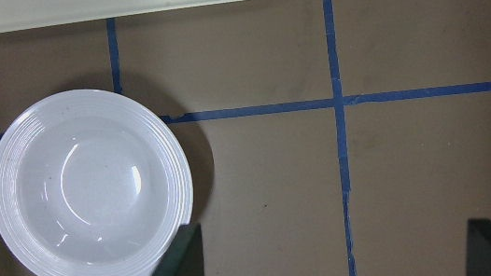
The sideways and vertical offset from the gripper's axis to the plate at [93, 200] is 24.8cm to the left and 12.3cm down.
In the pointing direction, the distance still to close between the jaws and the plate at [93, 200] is 32.2cm.
